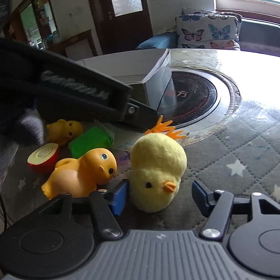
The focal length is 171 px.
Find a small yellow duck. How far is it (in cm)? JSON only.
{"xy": [66, 130], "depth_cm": 24.0}
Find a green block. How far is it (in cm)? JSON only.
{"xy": [90, 143], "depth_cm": 21.6}
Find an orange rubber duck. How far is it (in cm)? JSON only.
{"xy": [80, 173], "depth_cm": 16.9}
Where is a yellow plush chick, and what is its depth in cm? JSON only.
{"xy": [159, 169], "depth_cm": 13.6}
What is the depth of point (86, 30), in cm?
192.7
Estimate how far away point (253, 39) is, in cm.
133.6
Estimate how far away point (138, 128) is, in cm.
26.9
